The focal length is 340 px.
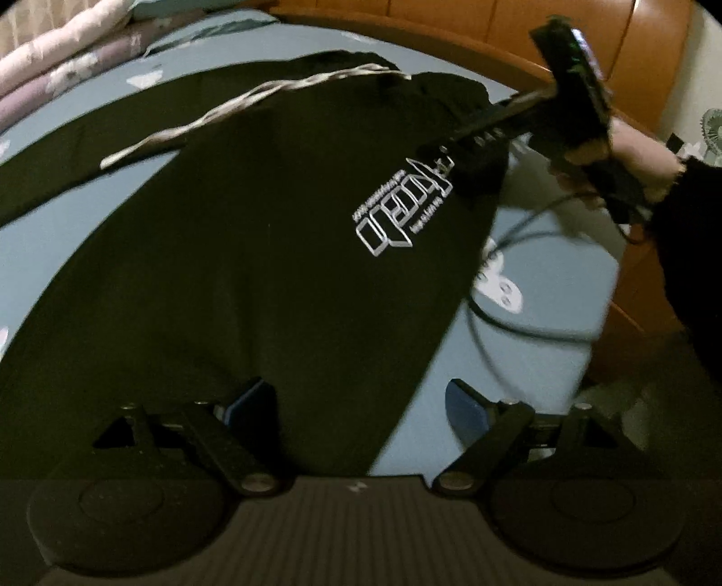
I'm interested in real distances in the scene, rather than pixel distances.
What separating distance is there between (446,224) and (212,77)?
42.2 cm

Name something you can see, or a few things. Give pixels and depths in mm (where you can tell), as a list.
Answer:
- black cable (509, 327)
- blue bedsheet (532, 360): 184 mm
- white printed logo (401, 212): 238 mm

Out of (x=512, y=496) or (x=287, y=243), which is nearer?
(x=512, y=496)

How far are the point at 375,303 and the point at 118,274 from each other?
0.17m

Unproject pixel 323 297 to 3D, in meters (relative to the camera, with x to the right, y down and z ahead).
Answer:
(-0.019, -0.002, 0.188)

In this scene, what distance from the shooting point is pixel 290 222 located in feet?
0.71

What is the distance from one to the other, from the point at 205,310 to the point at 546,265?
24.6cm

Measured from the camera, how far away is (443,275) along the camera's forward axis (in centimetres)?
21.0

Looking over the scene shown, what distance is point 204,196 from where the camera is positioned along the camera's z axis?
21.8cm

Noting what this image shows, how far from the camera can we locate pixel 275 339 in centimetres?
17.0

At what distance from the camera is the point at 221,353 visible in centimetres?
16.1

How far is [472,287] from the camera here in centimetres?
21.1

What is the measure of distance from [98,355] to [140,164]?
20.9cm

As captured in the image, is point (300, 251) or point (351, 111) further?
point (351, 111)

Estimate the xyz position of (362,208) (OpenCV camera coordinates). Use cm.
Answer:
(0.5, -6.6, 23.3)

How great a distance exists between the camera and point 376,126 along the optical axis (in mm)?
297

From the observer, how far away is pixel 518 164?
0.32 m

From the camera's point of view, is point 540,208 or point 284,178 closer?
point 284,178
